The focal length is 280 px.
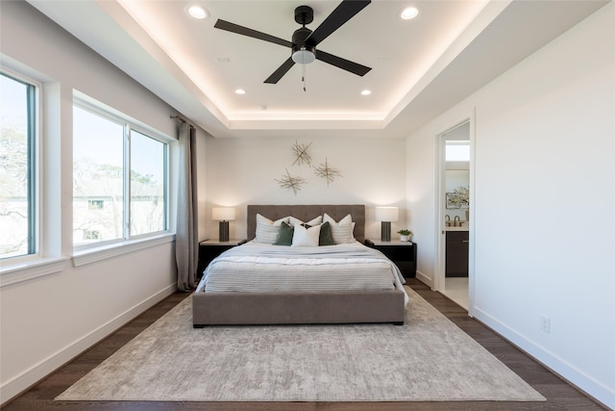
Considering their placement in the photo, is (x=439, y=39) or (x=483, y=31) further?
(x=439, y=39)

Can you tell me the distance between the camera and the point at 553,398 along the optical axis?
183cm

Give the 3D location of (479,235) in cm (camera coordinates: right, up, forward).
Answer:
(188, -33, 309)

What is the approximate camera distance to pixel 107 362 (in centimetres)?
224

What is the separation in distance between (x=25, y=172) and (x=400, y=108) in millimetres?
3910

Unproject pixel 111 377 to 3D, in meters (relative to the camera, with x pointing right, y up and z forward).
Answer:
(-1.42, -1.25, 2.04)

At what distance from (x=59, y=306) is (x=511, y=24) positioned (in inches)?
153

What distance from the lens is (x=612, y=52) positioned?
1753mm

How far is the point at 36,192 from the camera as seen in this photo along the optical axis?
2129mm

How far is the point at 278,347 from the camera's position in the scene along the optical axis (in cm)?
245

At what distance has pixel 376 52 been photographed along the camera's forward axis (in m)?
2.77

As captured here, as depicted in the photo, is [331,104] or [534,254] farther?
[331,104]

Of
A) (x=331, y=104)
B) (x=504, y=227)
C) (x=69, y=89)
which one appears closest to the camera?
(x=69, y=89)

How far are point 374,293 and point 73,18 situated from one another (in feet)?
10.8

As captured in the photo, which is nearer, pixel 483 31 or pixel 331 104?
pixel 483 31

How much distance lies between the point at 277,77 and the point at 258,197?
2.97m

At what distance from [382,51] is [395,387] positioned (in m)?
2.87

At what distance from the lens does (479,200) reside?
3.09 m

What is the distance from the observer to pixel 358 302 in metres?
2.86

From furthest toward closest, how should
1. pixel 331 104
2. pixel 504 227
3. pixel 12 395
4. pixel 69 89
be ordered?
pixel 331 104, pixel 504 227, pixel 69 89, pixel 12 395

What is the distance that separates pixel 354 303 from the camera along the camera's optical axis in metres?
2.86

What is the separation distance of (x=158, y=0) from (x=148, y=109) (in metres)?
1.57

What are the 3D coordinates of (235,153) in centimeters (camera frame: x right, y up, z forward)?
(-134, 97, 525)
